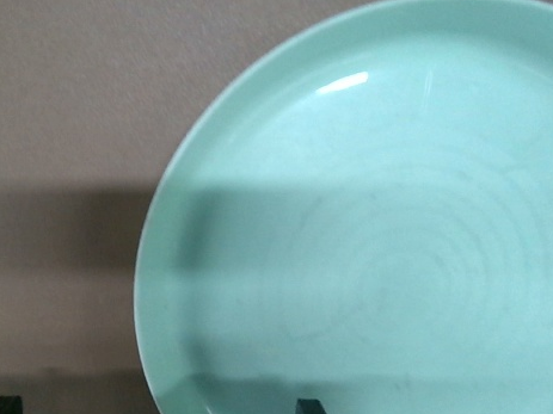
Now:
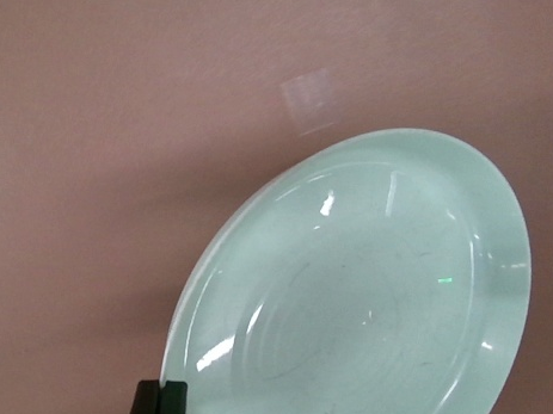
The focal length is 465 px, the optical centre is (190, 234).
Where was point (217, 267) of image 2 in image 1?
moved
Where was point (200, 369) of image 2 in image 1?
moved
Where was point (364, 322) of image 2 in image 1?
moved
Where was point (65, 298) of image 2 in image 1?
[49, 89]
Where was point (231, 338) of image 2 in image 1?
moved
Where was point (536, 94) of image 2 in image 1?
out of view
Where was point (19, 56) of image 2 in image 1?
out of view
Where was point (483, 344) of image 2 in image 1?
out of view
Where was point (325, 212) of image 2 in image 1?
moved
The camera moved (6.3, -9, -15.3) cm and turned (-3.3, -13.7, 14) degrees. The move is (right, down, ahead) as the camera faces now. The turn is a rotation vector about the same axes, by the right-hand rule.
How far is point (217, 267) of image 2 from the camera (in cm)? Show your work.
In image 1: it moved, so can't triangulate
Depth by eye ≈ 14.8 cm
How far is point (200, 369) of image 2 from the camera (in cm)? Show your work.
In image 1: it moved, so can't triangulate
Depth by eye ≈ 15.7 cm
